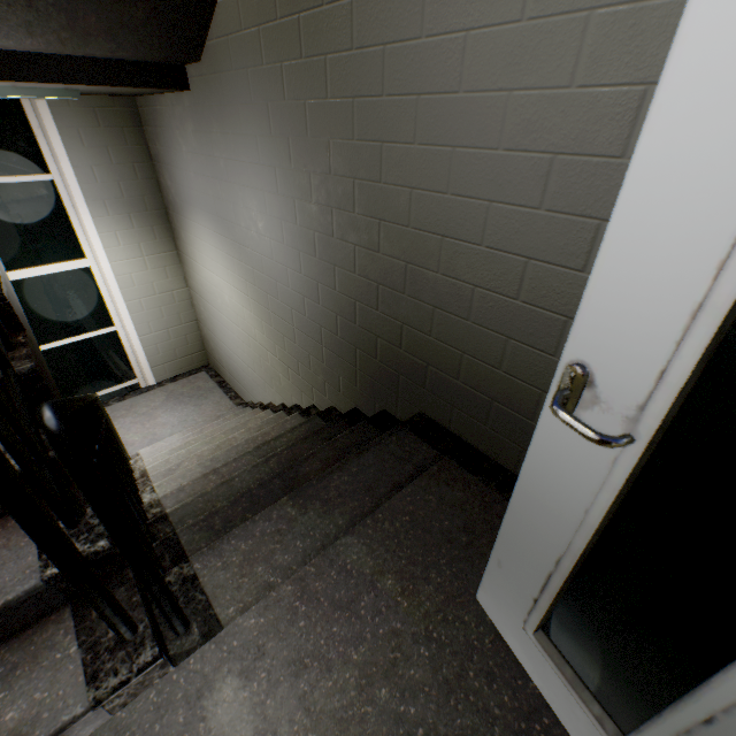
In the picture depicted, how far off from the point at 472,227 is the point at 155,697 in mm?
1907

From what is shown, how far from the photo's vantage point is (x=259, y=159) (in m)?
2.49

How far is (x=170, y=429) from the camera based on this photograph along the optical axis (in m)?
4.52

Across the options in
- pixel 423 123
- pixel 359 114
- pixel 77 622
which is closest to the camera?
pixel 77 622

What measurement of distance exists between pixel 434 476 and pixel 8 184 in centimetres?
493

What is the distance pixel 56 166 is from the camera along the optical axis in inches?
150

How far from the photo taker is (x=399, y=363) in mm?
2158

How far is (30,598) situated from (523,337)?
1.83 meters

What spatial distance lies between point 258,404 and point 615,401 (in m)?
4.13

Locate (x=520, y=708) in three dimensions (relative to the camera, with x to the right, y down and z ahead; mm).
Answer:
(446, 998, 1077)

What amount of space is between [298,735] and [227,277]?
3.60m

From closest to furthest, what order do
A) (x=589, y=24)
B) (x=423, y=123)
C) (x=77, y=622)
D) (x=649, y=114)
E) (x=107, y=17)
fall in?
(x=649, y=114), (x=589, y=24), (x=77, y=622), (x=423, y=123), (x=107, y=17)

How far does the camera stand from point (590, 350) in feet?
2.26

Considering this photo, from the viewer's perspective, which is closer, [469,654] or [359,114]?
[469,654]

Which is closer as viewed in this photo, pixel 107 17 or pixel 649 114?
pixel 649 114

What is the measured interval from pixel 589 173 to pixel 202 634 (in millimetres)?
1923

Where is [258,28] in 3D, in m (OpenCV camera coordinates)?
(-0.60, -1.86, 2.01)

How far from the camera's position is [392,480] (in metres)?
1.76

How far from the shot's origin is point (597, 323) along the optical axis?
665 mm

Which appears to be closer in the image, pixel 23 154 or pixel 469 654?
pixel 469 654

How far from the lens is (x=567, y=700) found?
1000 millimetres

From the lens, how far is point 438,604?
1308 millimetres

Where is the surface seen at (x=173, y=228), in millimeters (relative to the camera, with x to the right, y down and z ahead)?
(-2419, -1734, 4566)
